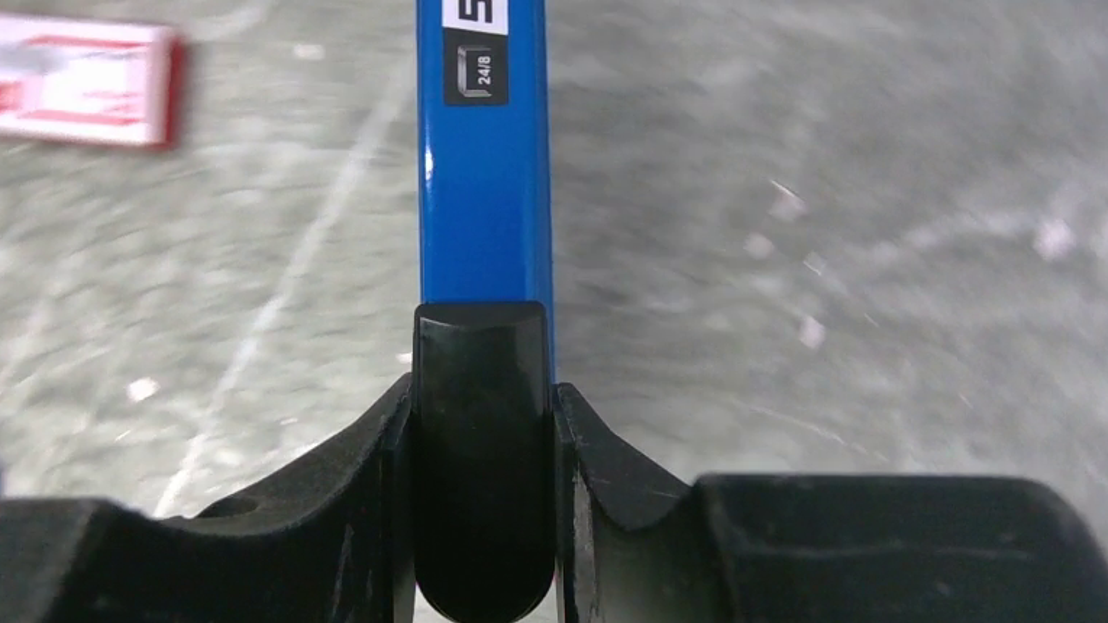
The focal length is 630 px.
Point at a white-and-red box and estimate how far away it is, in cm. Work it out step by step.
Location: (73, 80)
Opposite edges: (67, 139), (76, 20)
Size in the image = √((76 − 67)² + (139 − 20)²) = 119 px
True size ≈ 4.0 cm
Depth = focal length × true size / size in the image = 630 × 4.0 / 119 = 21.2 cm
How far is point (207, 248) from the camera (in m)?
0.216
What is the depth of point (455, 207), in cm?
12.4
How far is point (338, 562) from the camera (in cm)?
7.7
